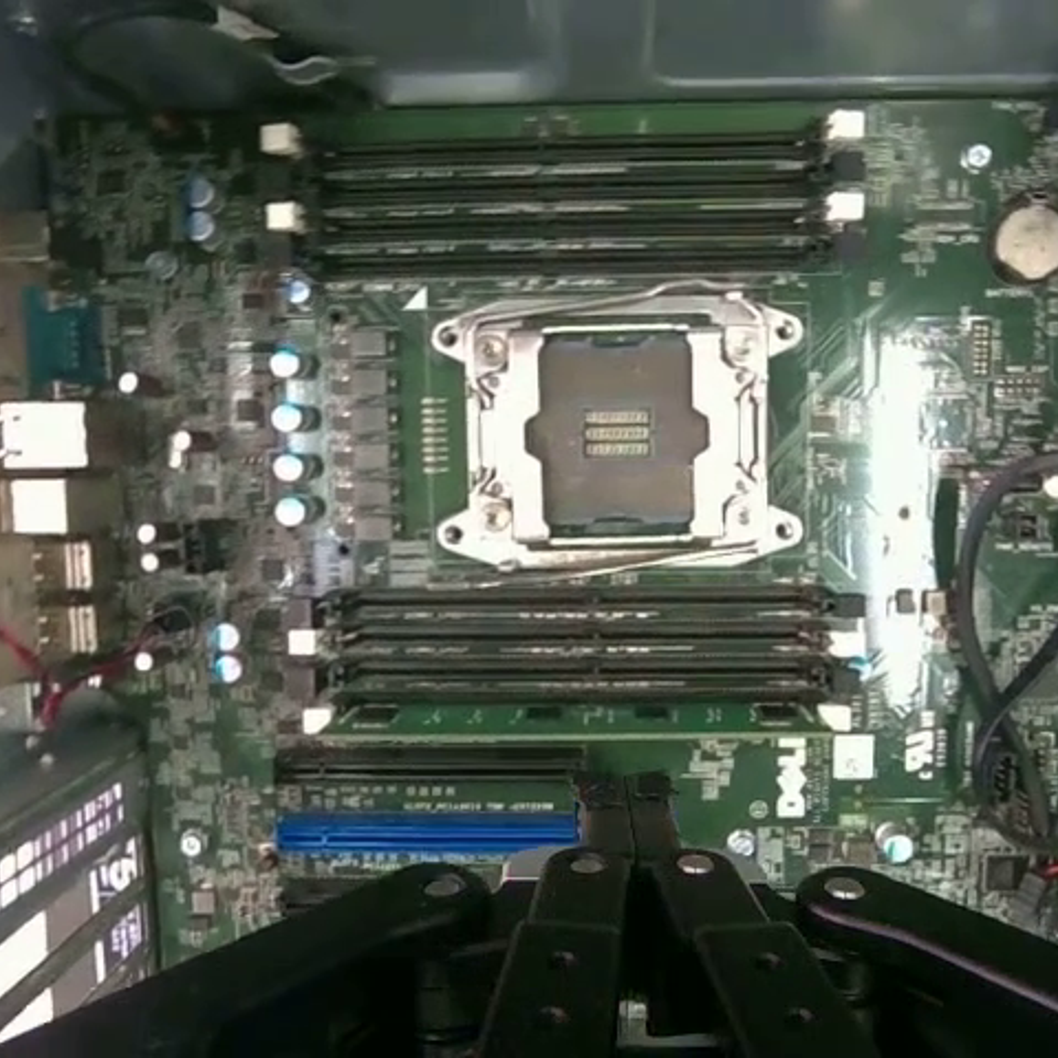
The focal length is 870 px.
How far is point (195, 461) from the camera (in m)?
0.252
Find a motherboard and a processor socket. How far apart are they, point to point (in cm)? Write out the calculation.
Motherboard: at (525, 450), depth ≈ 24.4 cm
Processor socket: at (618, 408), depth ≈ 24.5 cm
Difference across the image ≈ 2.9 cm
Depth difference = 24.5 - 24.4 = 0.1 cm
Straight-line distance = sqrt(difference across the image^2 + depth difference^2) = sqrt(2.9^2 + 0.1^2) = 2.9 cm
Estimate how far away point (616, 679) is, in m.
0.253
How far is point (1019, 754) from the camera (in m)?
0.247
